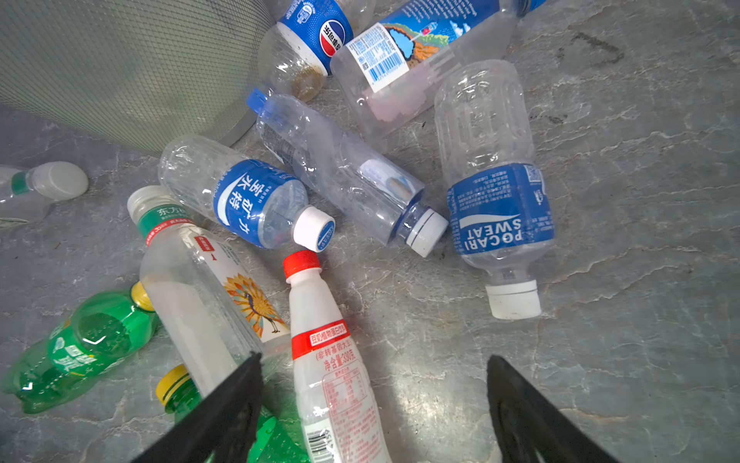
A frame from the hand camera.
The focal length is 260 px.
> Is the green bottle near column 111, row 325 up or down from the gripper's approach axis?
down
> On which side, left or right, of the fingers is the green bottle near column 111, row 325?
left
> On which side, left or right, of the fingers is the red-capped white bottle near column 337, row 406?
left
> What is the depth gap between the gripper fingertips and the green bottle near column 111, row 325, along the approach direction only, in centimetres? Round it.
11 centimetres
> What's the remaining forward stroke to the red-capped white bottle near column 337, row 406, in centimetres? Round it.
4 centimetres
